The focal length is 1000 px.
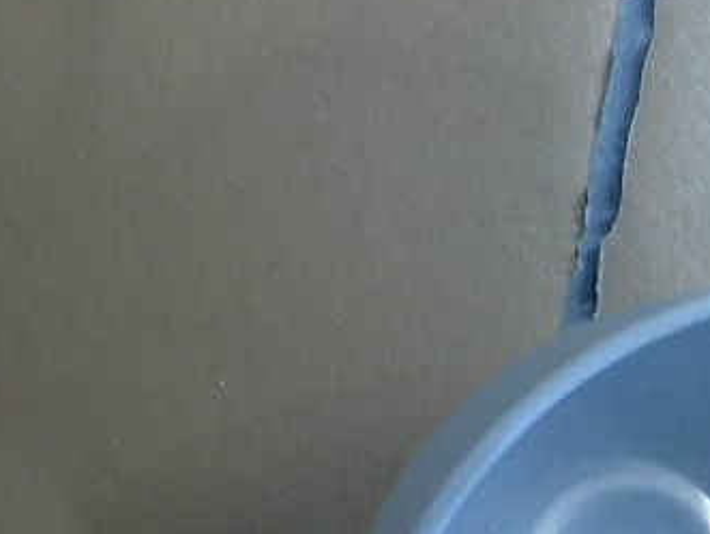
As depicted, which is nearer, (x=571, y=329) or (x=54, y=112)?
(x=54, y=112)

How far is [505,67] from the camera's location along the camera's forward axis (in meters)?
0.217

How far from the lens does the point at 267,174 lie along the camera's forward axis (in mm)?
201

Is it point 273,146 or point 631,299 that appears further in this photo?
point 631,299

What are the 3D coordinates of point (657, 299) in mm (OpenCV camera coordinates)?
(69, 7, 237)

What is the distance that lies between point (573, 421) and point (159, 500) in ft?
0.268

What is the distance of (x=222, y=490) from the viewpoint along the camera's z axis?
205 millimetres

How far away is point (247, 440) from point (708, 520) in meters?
0.091

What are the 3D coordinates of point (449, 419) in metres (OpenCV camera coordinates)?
(0.019, 0.031, 0.214)

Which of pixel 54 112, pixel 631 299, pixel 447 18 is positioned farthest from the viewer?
pixel 631 299

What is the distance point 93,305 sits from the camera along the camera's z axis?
0.630 ft

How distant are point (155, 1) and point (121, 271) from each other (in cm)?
5.3

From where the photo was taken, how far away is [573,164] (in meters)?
0.225

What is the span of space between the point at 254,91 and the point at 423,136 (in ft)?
0.125

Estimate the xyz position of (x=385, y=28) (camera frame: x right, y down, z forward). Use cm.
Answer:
(0.6, -5.0, 20.6)

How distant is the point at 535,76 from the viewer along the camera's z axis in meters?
0.219

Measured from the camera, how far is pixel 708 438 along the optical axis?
7.79 inches

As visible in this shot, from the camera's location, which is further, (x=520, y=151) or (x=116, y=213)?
(x=520, y=151)

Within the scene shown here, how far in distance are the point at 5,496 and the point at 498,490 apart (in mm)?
93

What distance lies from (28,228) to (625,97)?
13.3 centimetres

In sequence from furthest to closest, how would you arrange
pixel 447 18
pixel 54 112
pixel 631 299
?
1. pixel 631 299
2. pixel 447 18
3. pixel 54 112

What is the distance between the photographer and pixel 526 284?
224 mm

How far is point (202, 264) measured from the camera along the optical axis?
0.651 ft
